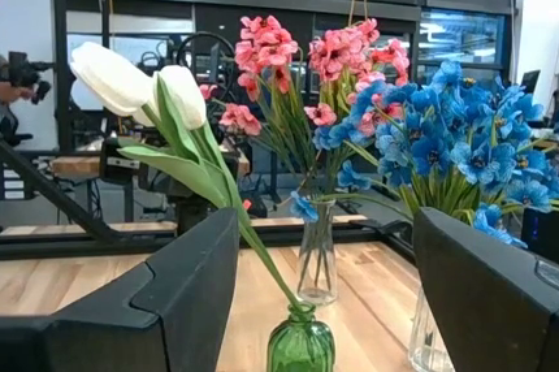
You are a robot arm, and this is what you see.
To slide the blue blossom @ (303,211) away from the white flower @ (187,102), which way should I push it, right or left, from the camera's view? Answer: right
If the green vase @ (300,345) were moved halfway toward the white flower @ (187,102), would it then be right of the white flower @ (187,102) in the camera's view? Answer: yes
